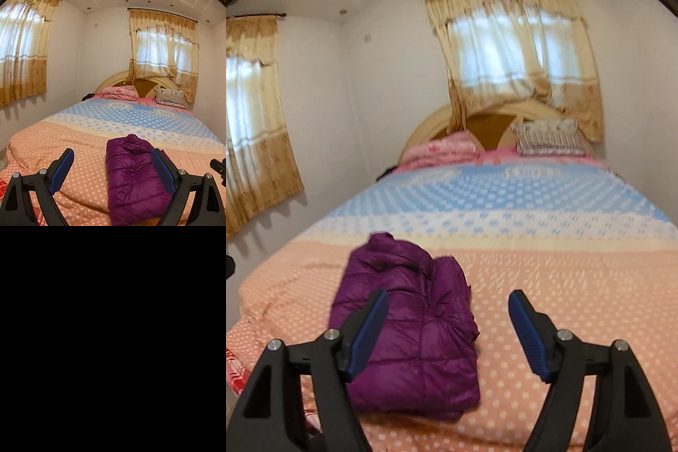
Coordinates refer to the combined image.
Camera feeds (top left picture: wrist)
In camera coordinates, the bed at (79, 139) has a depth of 55.4 centimeters.
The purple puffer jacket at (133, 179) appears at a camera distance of 26.4 centimeters.
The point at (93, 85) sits 225.8 centimeters from the camera.
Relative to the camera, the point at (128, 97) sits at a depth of 161.4 centimeters.
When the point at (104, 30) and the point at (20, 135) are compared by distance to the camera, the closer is the point at (20, 135).
